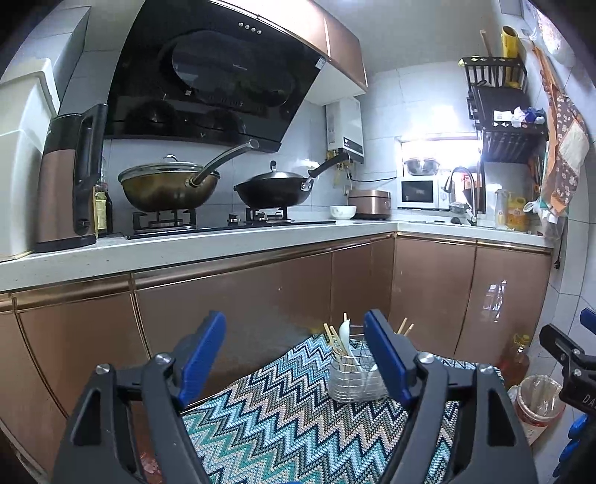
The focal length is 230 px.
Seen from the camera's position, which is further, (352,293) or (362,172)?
(362,172)

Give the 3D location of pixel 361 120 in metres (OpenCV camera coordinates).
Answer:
(0.580, -1.123, 1.693)

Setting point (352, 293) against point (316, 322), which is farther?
point (352, 293)

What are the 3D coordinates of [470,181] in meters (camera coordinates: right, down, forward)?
(1.125, -0.445, 1.096)

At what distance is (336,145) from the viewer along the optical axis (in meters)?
1.461

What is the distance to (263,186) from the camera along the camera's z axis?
789mm

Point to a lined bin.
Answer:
[540,402]

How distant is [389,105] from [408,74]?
1.204ft

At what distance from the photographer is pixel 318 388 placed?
0.446m

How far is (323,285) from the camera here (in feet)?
2.286

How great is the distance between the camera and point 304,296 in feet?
2.083

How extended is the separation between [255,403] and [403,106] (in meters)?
2.040

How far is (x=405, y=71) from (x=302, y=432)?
7.488 feet

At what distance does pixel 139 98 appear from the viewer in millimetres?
556

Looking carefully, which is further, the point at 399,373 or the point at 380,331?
the point at 380,331

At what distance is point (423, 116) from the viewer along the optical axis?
4.398 feet

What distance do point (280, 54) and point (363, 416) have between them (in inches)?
47.11

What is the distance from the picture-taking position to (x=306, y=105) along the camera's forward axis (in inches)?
53.15
